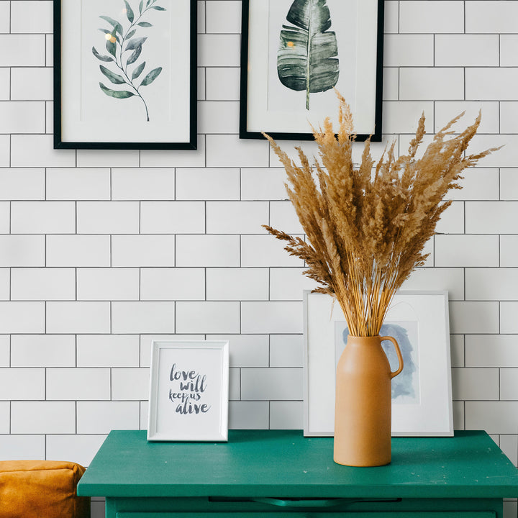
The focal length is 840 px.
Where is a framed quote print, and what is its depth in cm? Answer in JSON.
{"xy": [188, 391], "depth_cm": 201.2}
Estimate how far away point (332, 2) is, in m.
2.086
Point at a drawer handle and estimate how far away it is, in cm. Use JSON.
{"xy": [301, 502], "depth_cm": 172.6}
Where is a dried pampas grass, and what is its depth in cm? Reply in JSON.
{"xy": [369, 212], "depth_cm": 173.3}
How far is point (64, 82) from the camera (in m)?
2.087
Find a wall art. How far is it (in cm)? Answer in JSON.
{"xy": [416, 374], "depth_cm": 206.3}
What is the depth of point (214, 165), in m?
2.112
